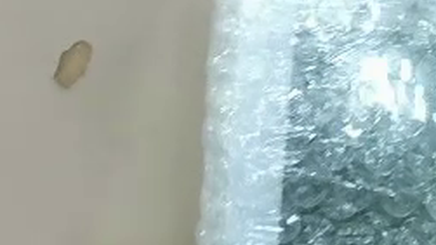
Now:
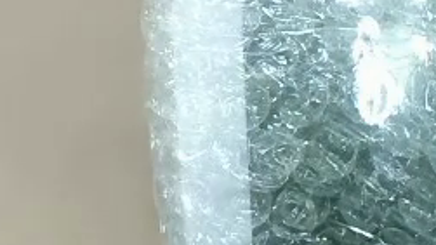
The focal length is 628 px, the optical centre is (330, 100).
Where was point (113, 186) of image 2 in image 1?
out of view
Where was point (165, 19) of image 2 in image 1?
moved
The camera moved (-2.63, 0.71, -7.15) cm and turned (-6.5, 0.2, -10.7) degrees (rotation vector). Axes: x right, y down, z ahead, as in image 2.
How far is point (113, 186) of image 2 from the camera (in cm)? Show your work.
Same point in image 1: out of view, so can't triangulate
Depth ≈ 28.0 cm
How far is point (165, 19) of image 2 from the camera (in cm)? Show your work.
Same point in image 1: it moved, so can't triangulate
Depth ≈ 10.5 cm
